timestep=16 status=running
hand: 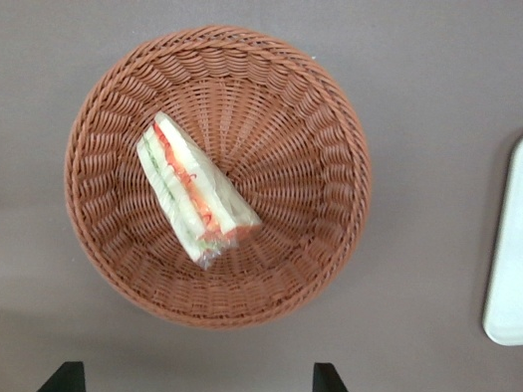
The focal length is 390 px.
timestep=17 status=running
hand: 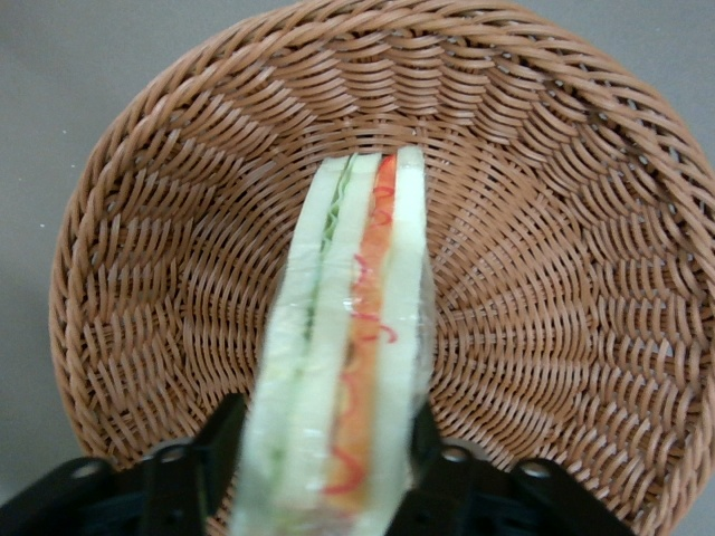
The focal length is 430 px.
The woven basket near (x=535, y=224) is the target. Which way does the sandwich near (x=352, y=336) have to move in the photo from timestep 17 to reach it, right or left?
right
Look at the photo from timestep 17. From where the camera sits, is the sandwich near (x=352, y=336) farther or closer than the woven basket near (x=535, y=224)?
closer
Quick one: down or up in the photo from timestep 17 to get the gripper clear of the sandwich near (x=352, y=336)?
down
